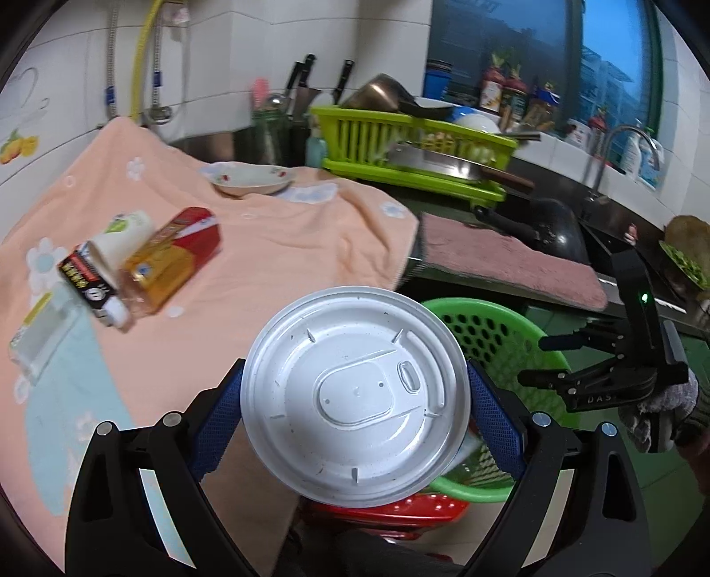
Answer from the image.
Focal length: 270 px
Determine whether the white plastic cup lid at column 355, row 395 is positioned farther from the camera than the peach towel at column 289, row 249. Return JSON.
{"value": false}
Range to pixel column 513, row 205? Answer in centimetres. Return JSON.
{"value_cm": 60.9}
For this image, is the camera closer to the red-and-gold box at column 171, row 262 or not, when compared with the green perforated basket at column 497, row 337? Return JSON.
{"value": true}
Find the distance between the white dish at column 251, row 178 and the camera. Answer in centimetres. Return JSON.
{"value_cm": 55.2}
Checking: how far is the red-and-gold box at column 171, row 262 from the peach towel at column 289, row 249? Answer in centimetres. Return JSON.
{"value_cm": 15.2}
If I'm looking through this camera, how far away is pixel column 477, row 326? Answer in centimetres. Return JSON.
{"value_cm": 37.0}
